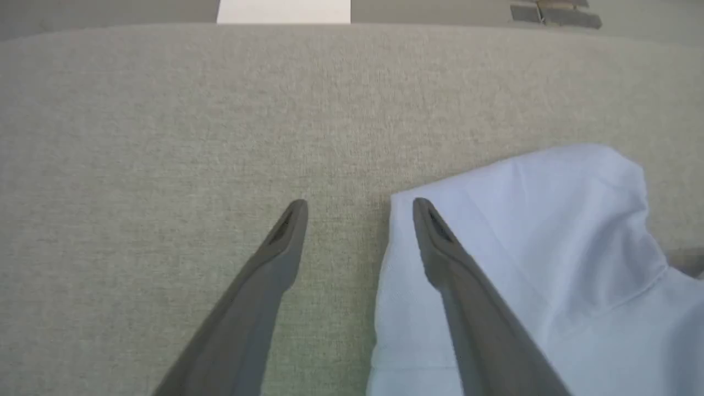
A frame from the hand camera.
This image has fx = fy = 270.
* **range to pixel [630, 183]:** 5.9 inches
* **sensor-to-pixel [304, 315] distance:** 5.2 inches
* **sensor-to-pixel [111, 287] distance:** 5.2 inches
